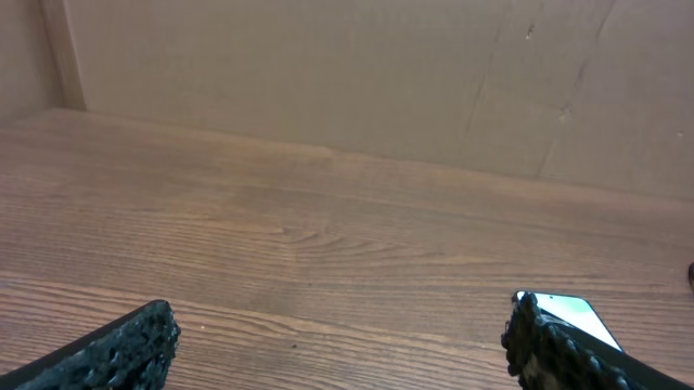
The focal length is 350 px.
The left/right gap between the gripper fingers and the phone measures 216 millimeters right.
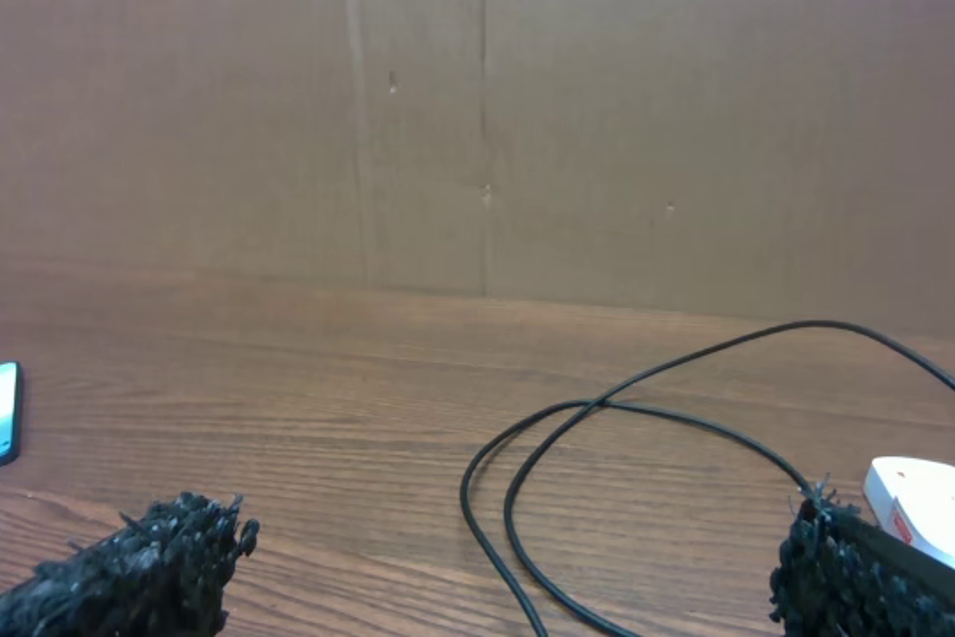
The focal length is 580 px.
The left/right gap between the gripper fingers and the white power strip measures 212 millimeters right.
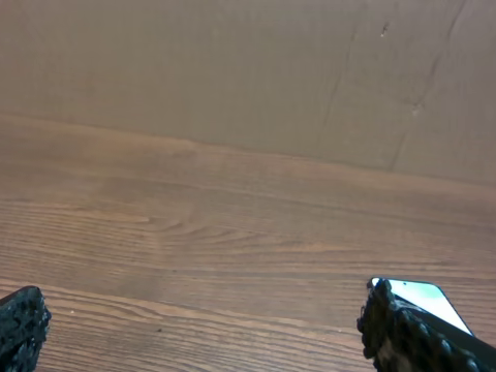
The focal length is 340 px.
The left/right gap between the gripper fingers and the phone measures 216 millimeters right.
